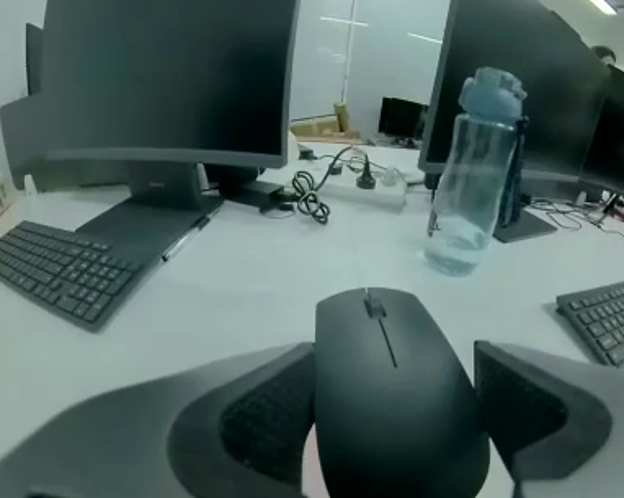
The camera is separated from the point at [463, 41] by 21.5 centimeters.
The range from the camera to the point at [422, 165] is 32.5 centimeters.
The camera is separated from the point at [231, 61] by 24.0 centimeters.
